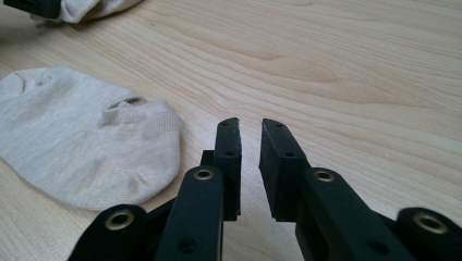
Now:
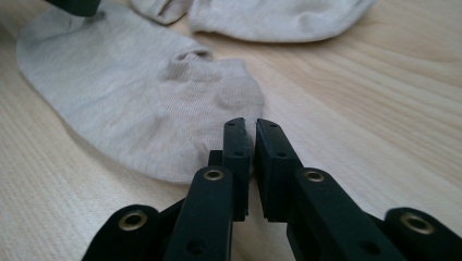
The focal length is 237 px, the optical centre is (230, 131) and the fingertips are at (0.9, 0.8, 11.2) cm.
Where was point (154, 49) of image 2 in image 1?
[96, 101]
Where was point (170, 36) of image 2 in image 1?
[110, 88]
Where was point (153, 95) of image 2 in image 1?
[93, 141]
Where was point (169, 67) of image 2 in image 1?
[103, 116]
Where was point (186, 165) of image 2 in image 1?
[118, 195]
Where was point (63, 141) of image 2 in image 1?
[12, 189]
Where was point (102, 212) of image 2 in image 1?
[43, 244]
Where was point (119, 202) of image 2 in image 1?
[61, 233]
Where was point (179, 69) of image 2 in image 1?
[111, 116]
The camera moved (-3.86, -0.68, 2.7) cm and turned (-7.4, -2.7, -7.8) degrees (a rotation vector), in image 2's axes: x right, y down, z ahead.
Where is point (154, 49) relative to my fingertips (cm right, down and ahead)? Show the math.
Match in image 1: (96, 101)
Lens distortion: small
With the camera's turn undone = (96, 101) rotated by (7.4, 2.7, 7.8) degrees = (114, 53)
Disparity in x = 114 - 154 = -40 px
Pixels from centre = 114 - 230 = -116 px
Depth = (focal length × move right - pixels from centre × move ahead) / disparity = (237 × (-3.86) - (-116) × 2.7) / (-40) = (-914.82 - (-313.2)) / (-40) = -601.62 / (-40) = 15.0 cm
Right of the camera = (x - centre x) × depth / focal length = (154 - 230) × 15.0 / 237 = -4.8 cm
Down from the camera = (y - centre y) × depth / focal length = (49 - 131) × 15.0 / 237 = -5.2 cm
From the fingertips = (right, down, depth) - fingertips = (-4.8, -5.2, 15.0) - (0.9, 0.8, 11.2) = (-5.7, -6.0, 3.8) cm
Would closing now pinch that exact spot? no
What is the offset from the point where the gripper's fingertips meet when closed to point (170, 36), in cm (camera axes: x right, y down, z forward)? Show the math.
Match in image 1: (110, 88)
Lens distortion: small
With the camera's turn undone = (110, 88) rotated by (7.4, 2.7, 7.8) degrees = (129, 41)
Disparity in x = 129 - 170 = -41 px
Pixels from centre = 129 - 230 = -101 px
Depth = (focal length × move right - pixels from centre × move ahead) / disparity = (237 × (-3.86) - (-101) × 2.7) / (-41) = (-914.82 - (-272.7)) / (-41) = -642.12 / (-41) = 15.7 cm
Right of the camera = (x - centre x) × depth / focal length = (170 - 230) × 15.7 / 237 = -4.0 cm
Down from the camera = (y - centre y) × depth / focal length = (36 - 131) × 15.7 / 237 = -6.3 cm
From the fingertips = (right, down, depth) - fingertips = (-4.0, -6.3, 15.7) - (0.9, 0.8, 11.2) = (-4.9, -7.1, 4.5) cm
Would closing now pinch that exact spot? no
